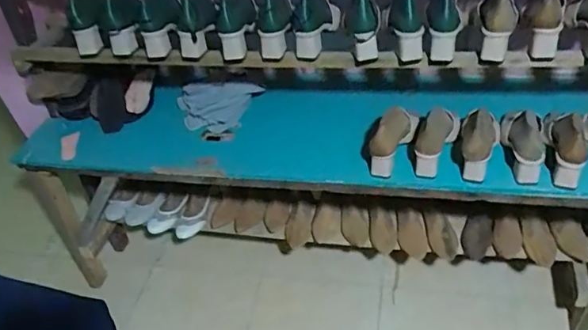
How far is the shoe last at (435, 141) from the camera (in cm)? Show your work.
Edge pixels: (450, 111), (415, 174)
Real size ≈ 16.3 cm
Size in pixels = √((450 − 415)² + (174 − 111)²) = 72 px
Focal length ≈ 520 px
Depth = focal length × real size ÷ size in pixels = 520 × 16.3 ÷ 72 = 117.7 cm
